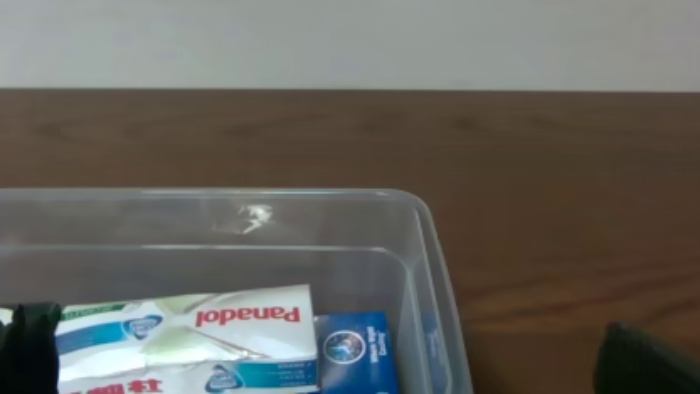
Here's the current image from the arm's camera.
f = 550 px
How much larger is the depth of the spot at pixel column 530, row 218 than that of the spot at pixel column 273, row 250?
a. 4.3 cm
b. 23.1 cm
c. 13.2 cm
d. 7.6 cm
c
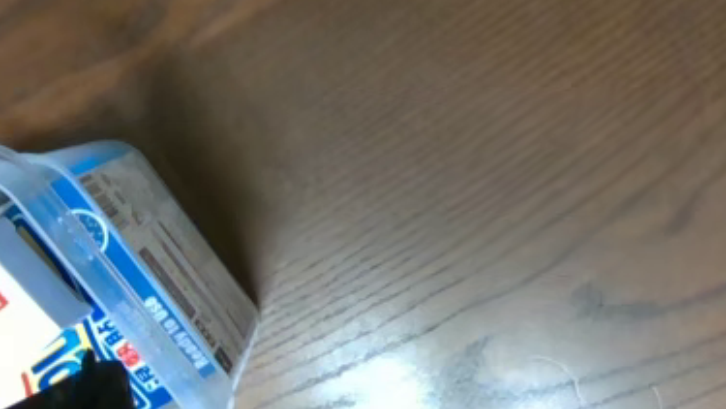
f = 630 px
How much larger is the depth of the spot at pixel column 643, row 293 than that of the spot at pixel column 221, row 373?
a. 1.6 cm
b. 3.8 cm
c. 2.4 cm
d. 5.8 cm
d
